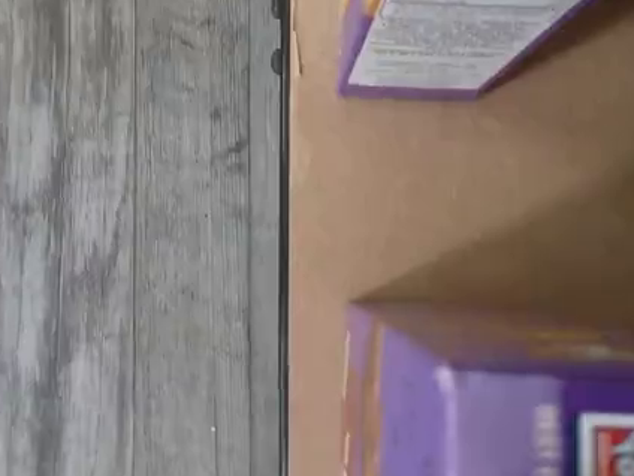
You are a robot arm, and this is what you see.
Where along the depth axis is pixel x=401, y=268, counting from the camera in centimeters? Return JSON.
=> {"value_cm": 30.4}
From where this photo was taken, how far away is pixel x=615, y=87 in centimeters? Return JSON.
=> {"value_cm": 30.5}
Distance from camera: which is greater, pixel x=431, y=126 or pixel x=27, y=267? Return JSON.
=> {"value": "pixel x=27, y=267"}
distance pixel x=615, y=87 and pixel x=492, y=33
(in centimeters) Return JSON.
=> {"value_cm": 10.5}
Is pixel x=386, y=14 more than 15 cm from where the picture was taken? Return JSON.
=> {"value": true}
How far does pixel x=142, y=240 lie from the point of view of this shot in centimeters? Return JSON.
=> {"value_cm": 36.8}
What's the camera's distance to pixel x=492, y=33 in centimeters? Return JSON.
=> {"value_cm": 21.7}
